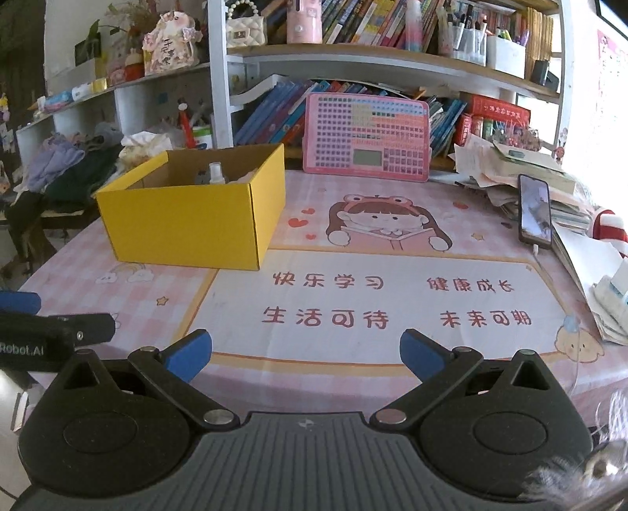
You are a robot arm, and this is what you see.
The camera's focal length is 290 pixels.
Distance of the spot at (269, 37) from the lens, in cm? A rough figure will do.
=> 60
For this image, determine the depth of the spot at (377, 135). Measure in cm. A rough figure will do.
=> 66
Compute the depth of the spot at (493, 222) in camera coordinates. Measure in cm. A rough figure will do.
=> 50
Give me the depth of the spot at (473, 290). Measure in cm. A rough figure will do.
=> 34
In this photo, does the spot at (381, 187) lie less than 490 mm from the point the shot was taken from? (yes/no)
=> No
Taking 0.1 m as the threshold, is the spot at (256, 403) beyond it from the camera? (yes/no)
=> Yes
